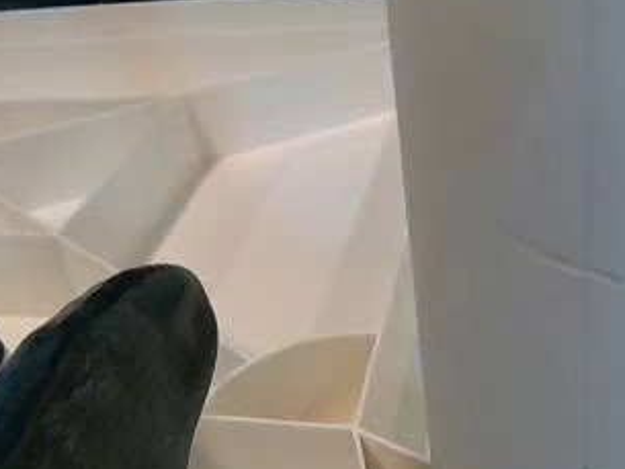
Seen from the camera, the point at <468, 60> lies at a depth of 2.6 inches.
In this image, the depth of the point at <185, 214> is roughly 13.4 inches.
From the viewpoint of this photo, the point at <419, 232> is 3.2 inches away.
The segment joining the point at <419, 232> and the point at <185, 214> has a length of 10.4 inches.
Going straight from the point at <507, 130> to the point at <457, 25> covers 0.4 inches.
